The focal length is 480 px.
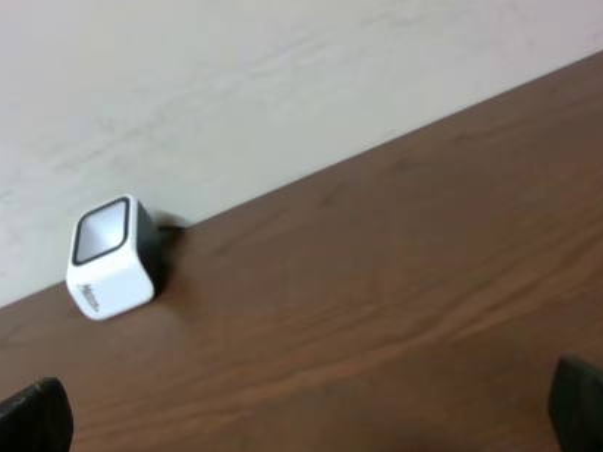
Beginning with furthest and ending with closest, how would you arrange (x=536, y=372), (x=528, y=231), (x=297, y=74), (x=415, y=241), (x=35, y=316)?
(x=35, y=316), (x=297, y=74), (x=415, y=241), (x=528, y=231), (x=536, y=372)

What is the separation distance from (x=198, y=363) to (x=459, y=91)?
1.398 ft

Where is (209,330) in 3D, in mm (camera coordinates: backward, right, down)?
(-426, -83, 94)

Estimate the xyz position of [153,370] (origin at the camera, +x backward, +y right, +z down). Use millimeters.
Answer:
(-410, -129, 126)

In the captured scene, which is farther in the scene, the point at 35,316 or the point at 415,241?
the point at 35,316

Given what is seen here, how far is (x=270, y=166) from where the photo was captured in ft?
1.982

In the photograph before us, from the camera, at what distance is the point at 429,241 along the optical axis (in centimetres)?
39.8

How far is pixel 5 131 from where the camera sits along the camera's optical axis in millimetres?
567

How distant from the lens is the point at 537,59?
0.558 m

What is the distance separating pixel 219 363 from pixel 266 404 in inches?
2.86

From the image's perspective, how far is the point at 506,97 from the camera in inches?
22.07

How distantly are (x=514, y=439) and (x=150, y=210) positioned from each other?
0.512m

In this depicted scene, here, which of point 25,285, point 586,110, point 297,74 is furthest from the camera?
point 25,285

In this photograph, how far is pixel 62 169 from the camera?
1.948 feet

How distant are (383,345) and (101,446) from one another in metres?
0.230

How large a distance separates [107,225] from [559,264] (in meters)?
0.443

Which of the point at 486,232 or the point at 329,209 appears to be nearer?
the point at 486,232

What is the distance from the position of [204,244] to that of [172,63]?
0.209 meters

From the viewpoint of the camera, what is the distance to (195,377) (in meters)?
0.380

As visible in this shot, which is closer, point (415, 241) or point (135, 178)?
point (415, 241)

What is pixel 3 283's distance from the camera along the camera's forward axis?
675 millimetres

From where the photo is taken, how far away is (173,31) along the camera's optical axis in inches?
20.52

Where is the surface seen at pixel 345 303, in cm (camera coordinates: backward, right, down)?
(-37.9, 3.5, 6.1)
